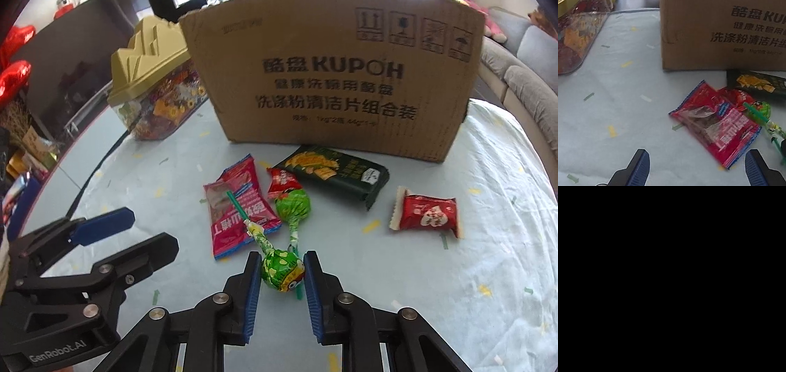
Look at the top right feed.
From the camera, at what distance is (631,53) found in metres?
0.255

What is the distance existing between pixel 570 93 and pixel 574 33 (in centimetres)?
7.9

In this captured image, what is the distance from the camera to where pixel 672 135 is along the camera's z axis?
0.576ft

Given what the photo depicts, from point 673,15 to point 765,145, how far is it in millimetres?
157

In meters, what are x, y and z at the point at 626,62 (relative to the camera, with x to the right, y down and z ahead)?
(-0.061, -0.040, 0.241)

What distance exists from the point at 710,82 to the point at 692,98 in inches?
1.67

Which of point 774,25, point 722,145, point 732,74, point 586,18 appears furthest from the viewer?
point 586,18

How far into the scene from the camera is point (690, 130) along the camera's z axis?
174 millimetres

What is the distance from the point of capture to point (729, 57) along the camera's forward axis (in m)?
0.216

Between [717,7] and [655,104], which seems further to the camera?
[655,104]

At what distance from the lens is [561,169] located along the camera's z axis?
14.7 centimetres

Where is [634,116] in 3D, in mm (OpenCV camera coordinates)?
(-38, 24, 188)

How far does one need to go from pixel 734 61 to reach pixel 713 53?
33 mm

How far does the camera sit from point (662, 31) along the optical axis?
0.612 ft

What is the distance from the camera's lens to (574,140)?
16.8 centimetres

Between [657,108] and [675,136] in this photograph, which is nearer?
[675,136]

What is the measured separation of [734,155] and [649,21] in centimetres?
26.0

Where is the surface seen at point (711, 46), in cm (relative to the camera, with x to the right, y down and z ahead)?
(4.3, -5.2, 20.2)

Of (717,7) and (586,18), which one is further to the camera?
(586,18)

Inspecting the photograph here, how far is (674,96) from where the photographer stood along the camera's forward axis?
20.7 cm

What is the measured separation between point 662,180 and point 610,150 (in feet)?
0.184

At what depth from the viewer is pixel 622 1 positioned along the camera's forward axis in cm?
39.5

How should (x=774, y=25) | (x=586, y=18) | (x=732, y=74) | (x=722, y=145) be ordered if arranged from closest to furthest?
1. (x=722, y=145)
2. (x=774, y=25)
3. (x=732, y=74)
4. (x=586, y=18)
